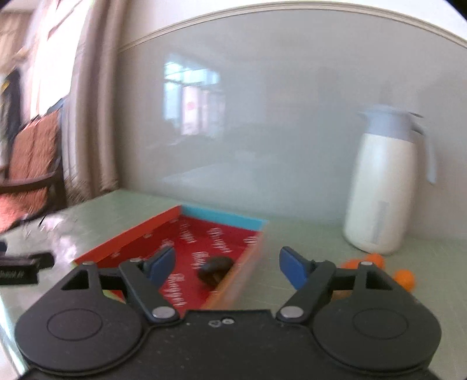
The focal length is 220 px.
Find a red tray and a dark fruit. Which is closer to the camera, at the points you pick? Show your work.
Red tray: at (221, 233), depth ≈ 38.3 cm
Dark fruit: at (215, 268), depth ≈ 28.1 cm
Depths: 28.1 < 38.3
Closer: dark fruit
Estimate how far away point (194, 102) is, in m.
0.556
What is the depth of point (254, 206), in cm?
55.8
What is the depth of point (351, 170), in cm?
43.2
